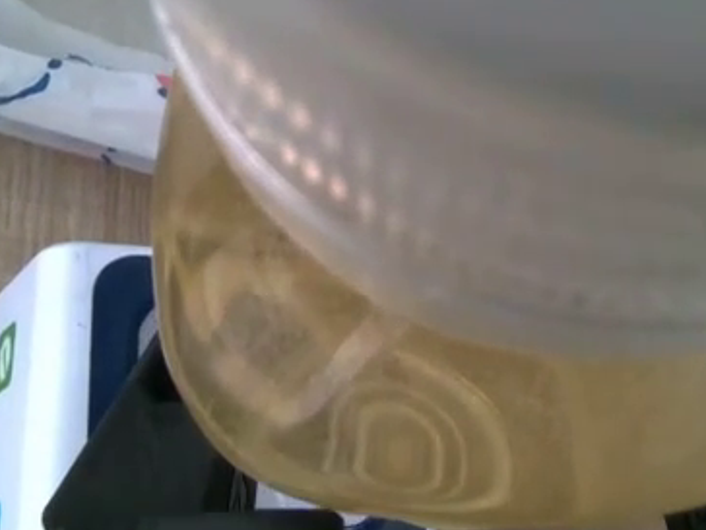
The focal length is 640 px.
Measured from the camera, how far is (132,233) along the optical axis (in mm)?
220

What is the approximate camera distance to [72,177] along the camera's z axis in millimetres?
215

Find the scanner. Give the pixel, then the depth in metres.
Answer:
[43,377], 0.136 metres

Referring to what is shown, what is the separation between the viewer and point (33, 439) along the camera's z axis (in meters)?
0.13

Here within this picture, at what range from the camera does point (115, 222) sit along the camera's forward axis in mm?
218

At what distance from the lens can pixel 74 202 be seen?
0.697 feet

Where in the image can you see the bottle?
(497, 321)

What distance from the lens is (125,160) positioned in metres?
0.22
